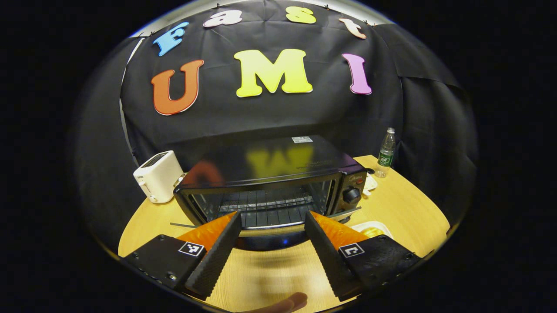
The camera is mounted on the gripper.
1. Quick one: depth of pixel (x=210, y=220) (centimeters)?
approximately 23.7 cm
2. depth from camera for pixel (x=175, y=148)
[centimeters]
approximately 51.4 cm
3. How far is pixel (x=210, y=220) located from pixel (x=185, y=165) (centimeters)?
approximately 44.4 cm
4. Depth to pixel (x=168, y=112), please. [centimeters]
approximately 45.3 cm
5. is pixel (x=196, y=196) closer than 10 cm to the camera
no
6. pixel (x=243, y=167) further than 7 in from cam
yes
